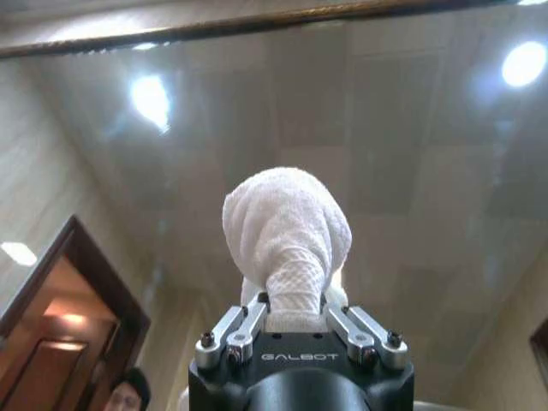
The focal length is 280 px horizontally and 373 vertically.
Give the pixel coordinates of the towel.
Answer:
(288, 235)

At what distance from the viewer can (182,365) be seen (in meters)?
1.523
